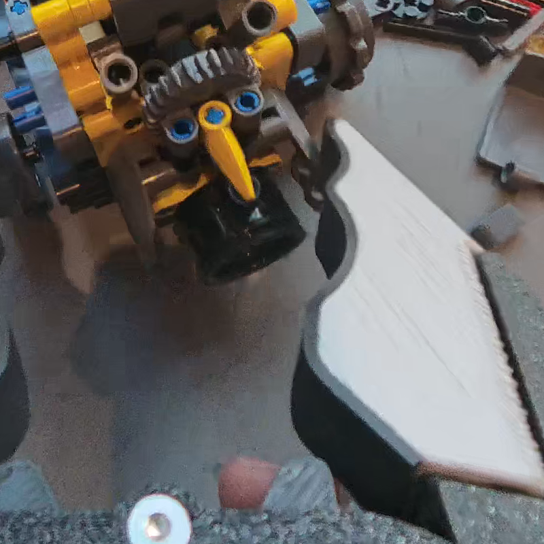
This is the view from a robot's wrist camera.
[INFO] straight-line distance the spot at (458, 142) to the spot at (190, 198) (centimeters): 10
[INFO] farther of the spot at (272, 4) and the spot at (458, 142): spot at (458, 142)
[INFO] Euclidean distance the spot at (154, 410) to the spot at (83, 164) (centimeters): 8
[INFO] the spot at (283, 161) ↔ the spot at (272, 4) distance (centimeters): 4
[INFO] depth at the spot at (283, 161) (centimeters): 14
[INFO] estimated depth of the spot at (154, 410) (centimeters): 17
